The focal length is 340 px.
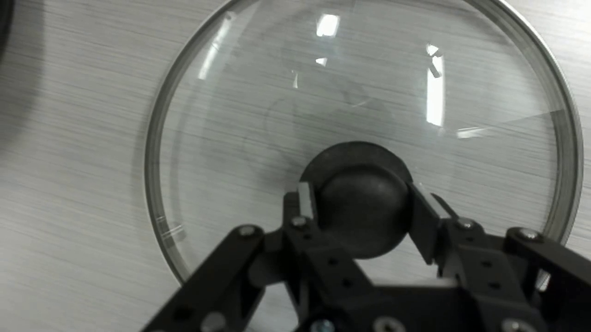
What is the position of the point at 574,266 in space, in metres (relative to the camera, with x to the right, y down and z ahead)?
(0.084, 0.030, 0.103)

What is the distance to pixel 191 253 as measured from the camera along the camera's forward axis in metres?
0.251

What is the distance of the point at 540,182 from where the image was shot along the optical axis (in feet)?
0.668

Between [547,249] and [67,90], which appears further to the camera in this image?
[67,90]

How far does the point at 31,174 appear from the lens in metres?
0.260

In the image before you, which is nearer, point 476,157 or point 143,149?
point 476,157

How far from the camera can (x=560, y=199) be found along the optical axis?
7.88 inches

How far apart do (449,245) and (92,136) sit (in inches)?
9.56

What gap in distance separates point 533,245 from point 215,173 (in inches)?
7.26

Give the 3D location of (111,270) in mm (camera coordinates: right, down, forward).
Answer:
(-145, 81, 264)

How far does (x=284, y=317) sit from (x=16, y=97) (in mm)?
255

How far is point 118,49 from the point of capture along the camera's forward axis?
0.750ft

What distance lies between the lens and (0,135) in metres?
0.258

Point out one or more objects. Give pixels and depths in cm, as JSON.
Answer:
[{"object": "knob", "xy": [364, 207], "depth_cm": 15.8}]

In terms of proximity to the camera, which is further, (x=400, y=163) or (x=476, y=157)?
(x=476, y=157)

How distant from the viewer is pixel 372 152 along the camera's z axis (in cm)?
17.6

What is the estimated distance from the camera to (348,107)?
21.2 centimetres

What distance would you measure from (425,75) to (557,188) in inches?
4.06
